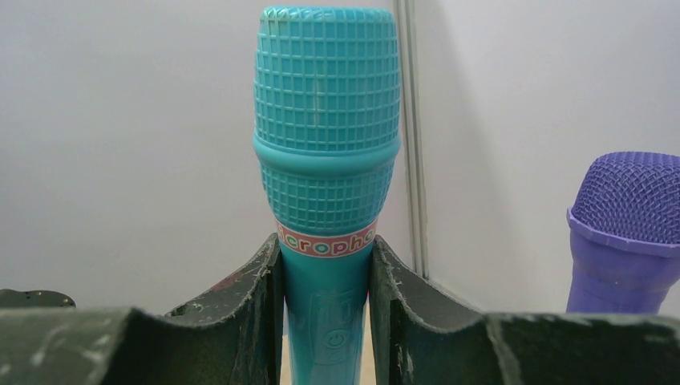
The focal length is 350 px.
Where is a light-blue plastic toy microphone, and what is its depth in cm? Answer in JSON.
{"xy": [326, 143], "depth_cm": 8.9}
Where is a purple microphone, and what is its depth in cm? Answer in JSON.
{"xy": [624, 212], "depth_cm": 14.6}
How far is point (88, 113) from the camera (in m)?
0.551
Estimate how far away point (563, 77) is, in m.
0.508
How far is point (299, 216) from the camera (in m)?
0.103
